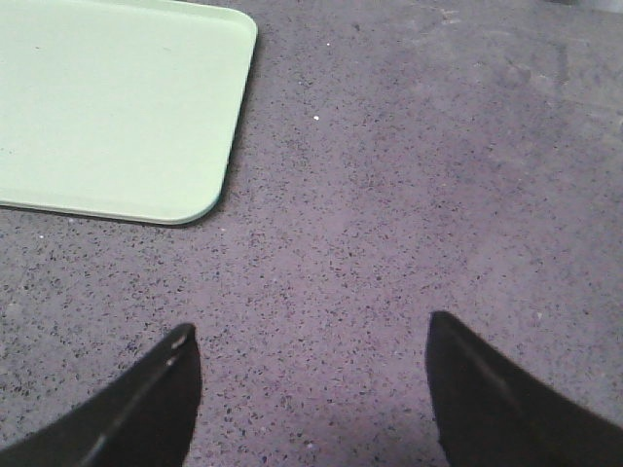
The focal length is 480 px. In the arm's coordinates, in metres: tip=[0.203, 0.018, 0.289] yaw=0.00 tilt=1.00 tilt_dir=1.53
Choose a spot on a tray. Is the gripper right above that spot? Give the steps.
Tray: pixel (122, 92)
Spot straight below the gripper: below the picture
Offset right in the picture ≈ -0.157 m
Offset up in the picture ≈ 0.299 m
Picture right, in the arm's axes = (cos(yaw), sin(yaw)) = (cos(0.00), sin(0.00)) = (1.000, 0.000)
Picture up, in the arm's axes = (-sin(yaw), cos(yaw)) = (0.000, 1.000)
Move = offset right · picture right + offset up · picture up = -0.157 · (1.000, 0.000) + 0.299 · (0.000, 1.000) = (-0.157, 0.299) m
Goal = tip + move = (0.203, 0.018) + (-0.157, 0.299) = (0.046, 0.317) m
Length of the move = √((-0.157)² + 0.299²) = 0.338 m
Lined up (within 0.02 m)? 0.338 ≥ 0.02, so no
